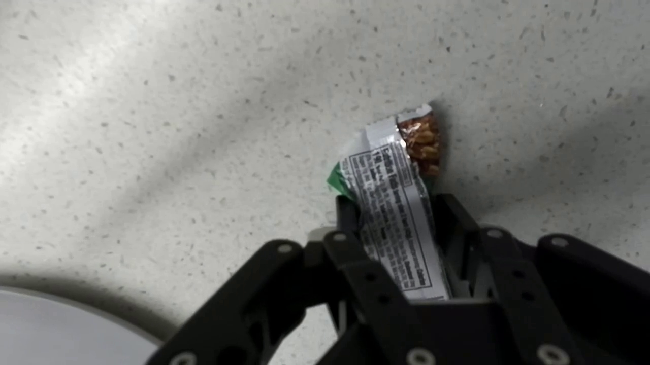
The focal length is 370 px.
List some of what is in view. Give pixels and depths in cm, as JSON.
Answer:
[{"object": "green-and-silver foil-wrapped snack bar", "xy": [393, 213], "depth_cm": 16.1}, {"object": "speckled counter", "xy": [202, 127], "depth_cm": 16.8}]

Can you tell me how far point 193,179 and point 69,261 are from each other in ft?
0.276

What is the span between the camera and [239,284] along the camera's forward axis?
101 millimetres

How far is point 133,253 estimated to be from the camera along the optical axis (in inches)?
7.53

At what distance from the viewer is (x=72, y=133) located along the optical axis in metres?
0.169

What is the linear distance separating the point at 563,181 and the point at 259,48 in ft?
0.501

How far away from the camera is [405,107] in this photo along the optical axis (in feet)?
0.539

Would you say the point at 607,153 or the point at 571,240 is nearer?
the point at 571,240

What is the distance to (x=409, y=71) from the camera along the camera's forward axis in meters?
0.159

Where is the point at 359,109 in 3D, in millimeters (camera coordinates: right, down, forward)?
(14, -31, 165)

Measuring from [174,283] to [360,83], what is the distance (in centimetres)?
14.1

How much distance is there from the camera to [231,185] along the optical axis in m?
0.178

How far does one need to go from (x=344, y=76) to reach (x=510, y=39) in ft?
0.232

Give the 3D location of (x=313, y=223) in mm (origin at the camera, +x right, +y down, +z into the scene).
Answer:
(-8, 23, 185)

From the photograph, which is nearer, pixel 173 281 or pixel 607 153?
pixel 607 153

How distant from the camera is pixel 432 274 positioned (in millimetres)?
160

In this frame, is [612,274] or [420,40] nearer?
[612,274]

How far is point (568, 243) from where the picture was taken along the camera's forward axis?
11.7 centimetres
